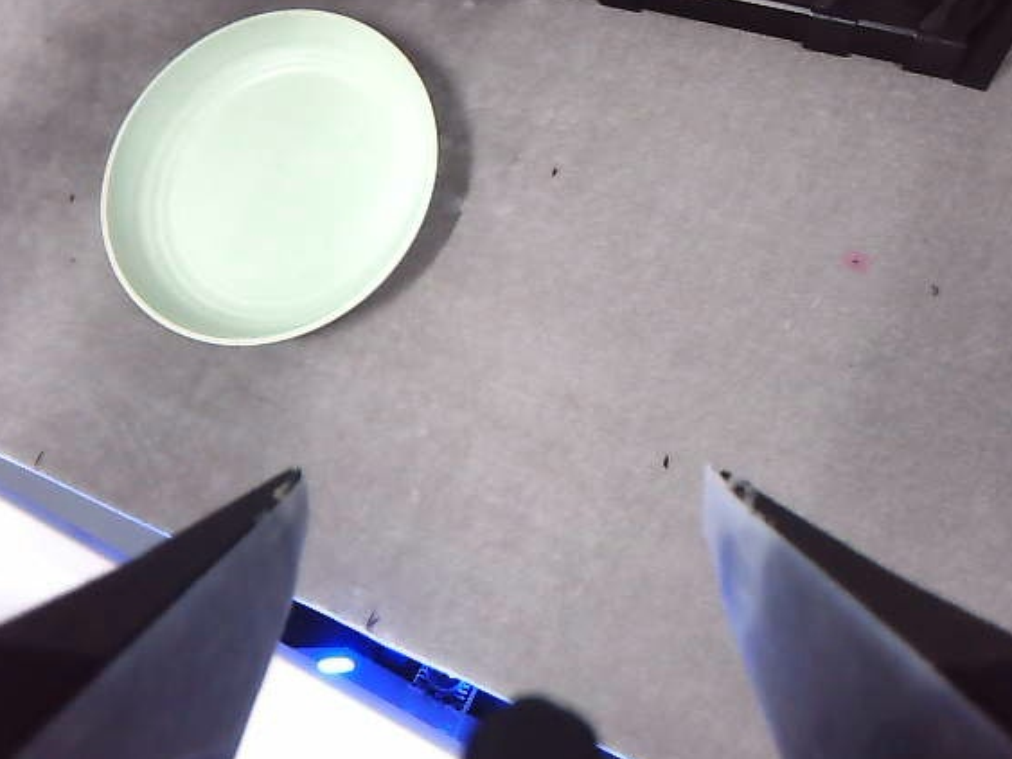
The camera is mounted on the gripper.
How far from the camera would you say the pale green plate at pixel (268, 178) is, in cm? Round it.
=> Looks like 47 cm.
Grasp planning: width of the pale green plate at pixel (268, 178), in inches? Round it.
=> 8 in wide.
